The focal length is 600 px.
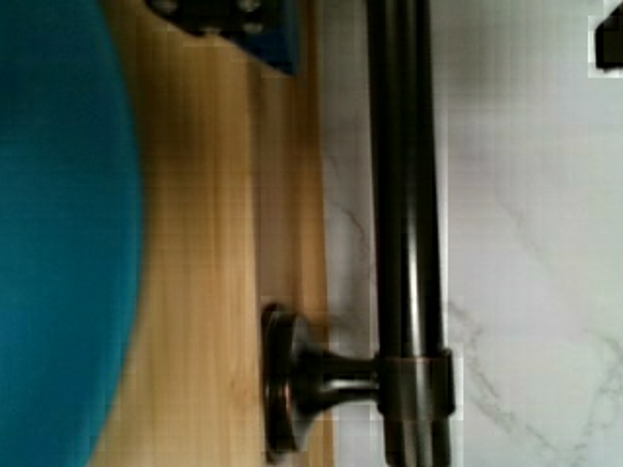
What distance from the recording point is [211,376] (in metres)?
0.16

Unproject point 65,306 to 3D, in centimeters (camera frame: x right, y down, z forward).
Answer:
(-6.3, 1.9, 15.7)

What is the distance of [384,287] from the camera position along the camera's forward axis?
196 mm

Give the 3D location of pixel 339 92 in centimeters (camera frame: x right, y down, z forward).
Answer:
(1.3, -6.7, 28.5)

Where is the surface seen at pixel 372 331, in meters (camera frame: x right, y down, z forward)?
(0.029, 0.046, 0.281)

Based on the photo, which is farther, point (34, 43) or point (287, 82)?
point (287, 82)

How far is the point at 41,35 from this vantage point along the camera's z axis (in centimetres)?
15.3

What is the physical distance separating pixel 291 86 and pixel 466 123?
8.7 centimetres

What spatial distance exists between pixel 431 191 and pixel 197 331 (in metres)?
0.09

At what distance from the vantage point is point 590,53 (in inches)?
10.45

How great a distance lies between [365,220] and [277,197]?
0.235 feet

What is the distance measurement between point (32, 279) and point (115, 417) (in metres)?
0.04

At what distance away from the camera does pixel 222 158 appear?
160mm

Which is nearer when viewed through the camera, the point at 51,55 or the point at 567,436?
the point at 51,55

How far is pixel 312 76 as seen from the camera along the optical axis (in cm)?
27.7

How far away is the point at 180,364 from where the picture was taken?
161mm

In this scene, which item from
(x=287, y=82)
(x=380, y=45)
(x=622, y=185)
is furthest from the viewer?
(x=622, y=185)

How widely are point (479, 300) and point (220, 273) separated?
155 mm

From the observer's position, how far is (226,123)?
6.30 inches

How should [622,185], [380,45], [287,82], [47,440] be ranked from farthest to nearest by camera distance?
[622,185], [287,82], [380,45], [47,440]

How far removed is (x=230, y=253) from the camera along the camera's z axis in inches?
6.28

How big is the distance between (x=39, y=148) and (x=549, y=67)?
8.52 inches
